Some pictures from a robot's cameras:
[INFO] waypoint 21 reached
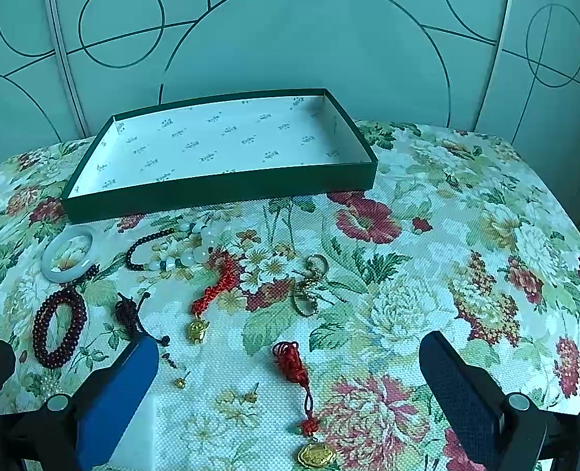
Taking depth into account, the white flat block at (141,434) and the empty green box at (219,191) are 21.9 cm apart.
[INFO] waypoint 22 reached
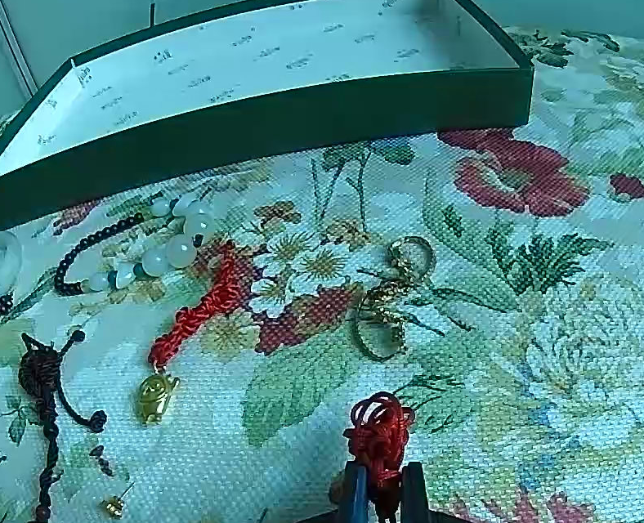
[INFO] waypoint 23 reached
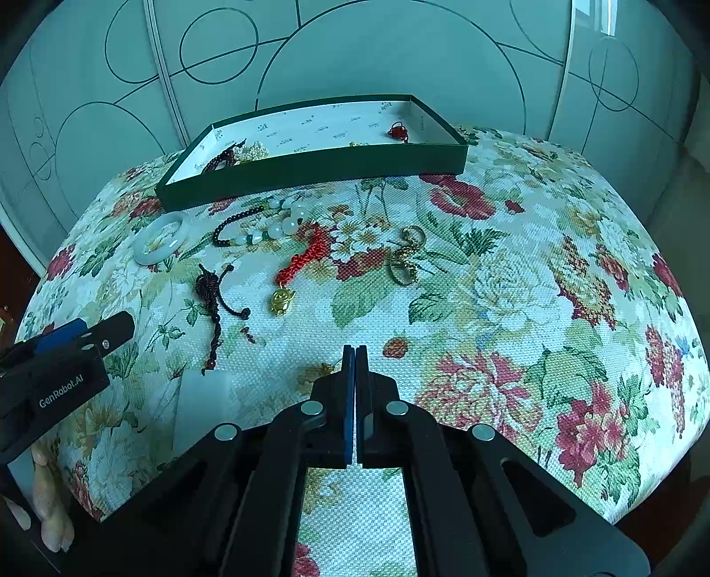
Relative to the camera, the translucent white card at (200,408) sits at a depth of 12.4 cm.
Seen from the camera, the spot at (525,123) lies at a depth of 37.4 cm.
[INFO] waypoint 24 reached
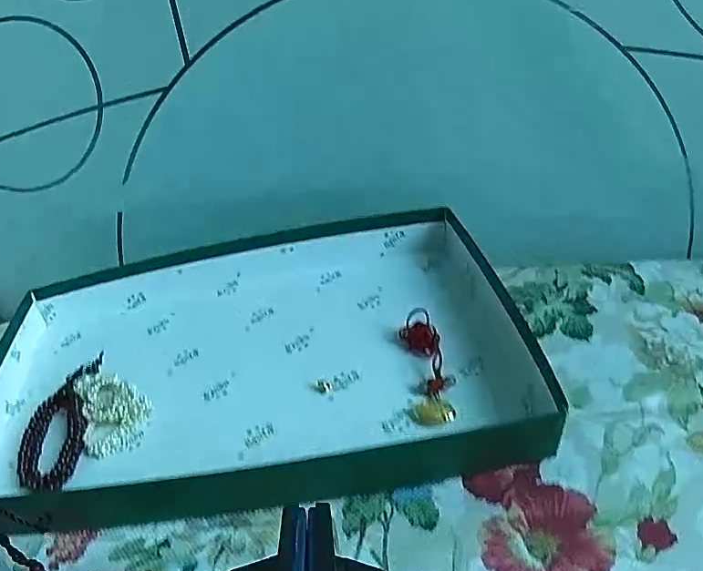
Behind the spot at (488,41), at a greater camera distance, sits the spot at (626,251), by 9.1 cm.
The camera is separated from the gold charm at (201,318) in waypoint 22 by 18.2 cm.
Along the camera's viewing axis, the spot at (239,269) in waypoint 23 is 19.0 cm out.
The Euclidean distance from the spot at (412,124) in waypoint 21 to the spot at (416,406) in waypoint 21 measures 41.2 cm.
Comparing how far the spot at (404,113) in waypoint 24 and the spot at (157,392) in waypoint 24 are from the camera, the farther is the spot at (404,113) in waypoint 24.
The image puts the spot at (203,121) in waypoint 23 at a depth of 38.4 cm.
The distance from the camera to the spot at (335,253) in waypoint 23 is 19.3 cm.
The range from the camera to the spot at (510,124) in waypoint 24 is 39.2 cm.
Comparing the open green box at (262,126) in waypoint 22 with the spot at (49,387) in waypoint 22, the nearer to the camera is the spot at (49,387) in waypoint 22.
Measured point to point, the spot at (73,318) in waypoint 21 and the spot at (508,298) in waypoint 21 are 36.7 cm apart.
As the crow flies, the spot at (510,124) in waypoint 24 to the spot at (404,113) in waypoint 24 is 7.8 cm.
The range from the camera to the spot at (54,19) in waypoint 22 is 42.0 cm.
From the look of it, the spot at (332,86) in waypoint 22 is 23.1 cm from the camera.
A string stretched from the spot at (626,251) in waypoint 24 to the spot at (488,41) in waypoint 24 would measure 21.7 cm.
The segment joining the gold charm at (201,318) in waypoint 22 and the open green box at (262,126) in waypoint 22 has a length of 11.0 cm.
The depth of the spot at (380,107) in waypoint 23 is 36.6 cm.
